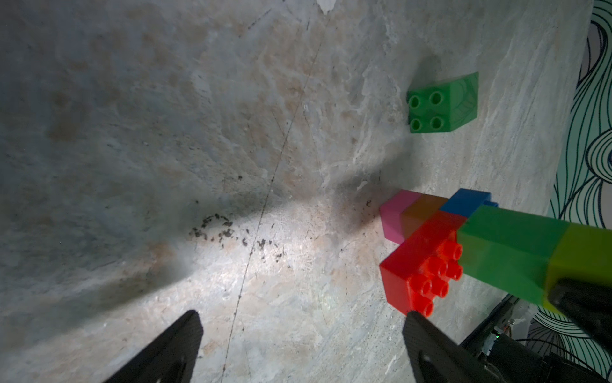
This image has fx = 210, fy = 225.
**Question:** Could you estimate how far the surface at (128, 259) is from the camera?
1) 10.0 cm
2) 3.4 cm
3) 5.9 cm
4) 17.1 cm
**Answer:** 1)

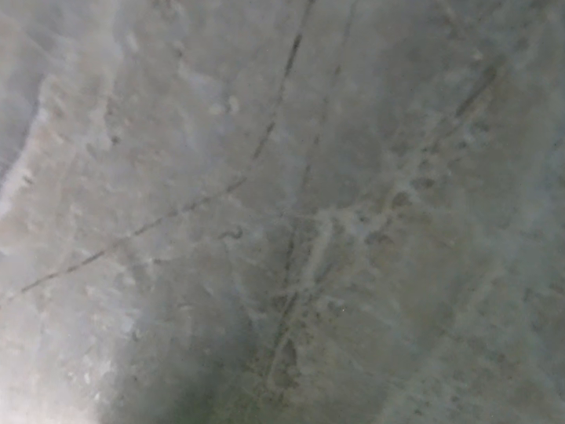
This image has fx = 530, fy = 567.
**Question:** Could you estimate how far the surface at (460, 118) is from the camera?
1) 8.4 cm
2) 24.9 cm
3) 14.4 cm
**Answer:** 1)

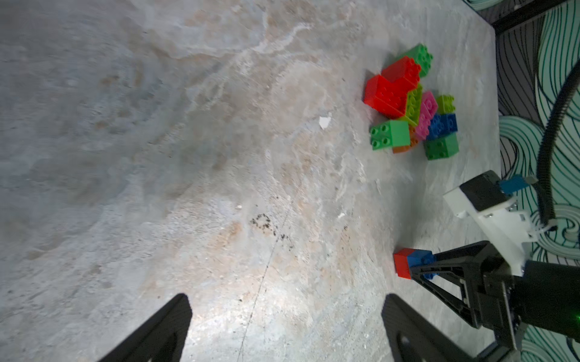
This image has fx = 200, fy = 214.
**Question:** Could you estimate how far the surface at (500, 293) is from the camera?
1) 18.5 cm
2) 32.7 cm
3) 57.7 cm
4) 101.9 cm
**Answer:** 1)

